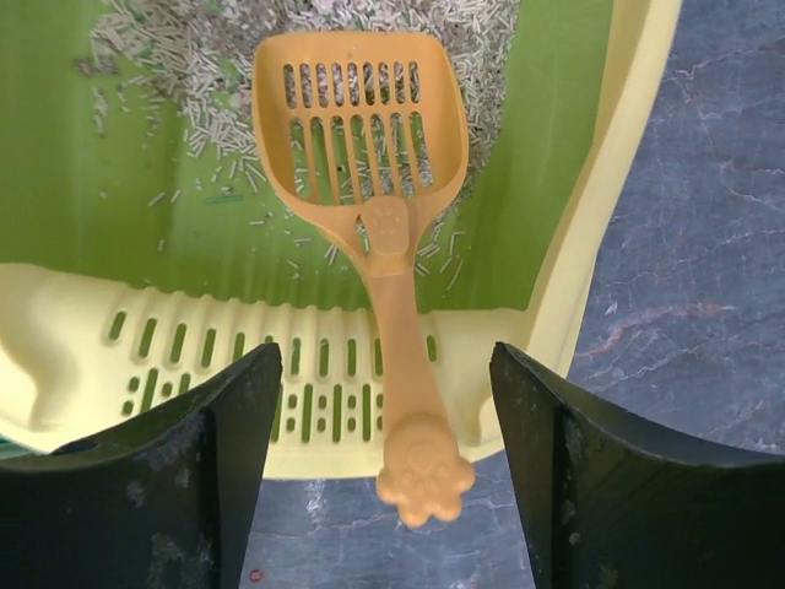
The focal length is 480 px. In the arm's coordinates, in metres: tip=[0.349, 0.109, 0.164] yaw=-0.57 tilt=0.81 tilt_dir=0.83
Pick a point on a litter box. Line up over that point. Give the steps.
Litter box: at (118, 319)
Going straight down, the gripper lands at: (357, 322)
Gap right in the picture ≈ -0.097 m
Gap up in the picture ≈ 0.005 m
Picture right, in the arm's axes = (cos(yaw), sin(yaw)) = (cos(-0.57), sin(-0.57)) = (0.842, -0.540)
Picture up, in the arm's axes = (-sin(yaw), cos(yaw)) = (0.540, 0.842)
Move = gap right * picture right + gap up * picture up = -0.097 * (0.842, -0.540) + 0.005 * (0.540, 0.842) = (-0.079, 0.057) m
Goal = tip + move = (0.349, 0.109) + (-0.079, 0.057) = (0.270, 0.166) m
Distance to move = sqrt((-0.079)^2 + 0.057^2) = 0.097 m
Lined up before moving (within 0.02 m)? 0.097 >= 0.02, so no
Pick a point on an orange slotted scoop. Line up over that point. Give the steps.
Orange slotted scoop: at (352, 107)
Going straight down, the gripper lands at: (357, 322)
Gap right in the picture ≈ 0.006 m
Gap up in the picture ≈ 0.109 m
Picture right, in the arm's axes = (cos(yaw), sin(yaw)) = (cos(-0.57), sin(-0.57)) = (0.842, -0.540)
Picture up, in the arm's axes = (-sin(yaw), cos(yaw)) = (0.540, 0.842)
Move = gap right * picture right + gap up * picture up = 0.006 * (0.842, -0.540) + 0.109 * (0.540, 0.842) = (0.064, 0.089) m
Goal = tip + move = (0.349, 0.109) + (0.064, 0.089) = (0.413, 0.198) m
Distance to move = sqrt(0.064^2 + 0.089^2) = 0.110 m
Lined up before moving (within 0.02 m)? 0.110 >= 0.02, so no
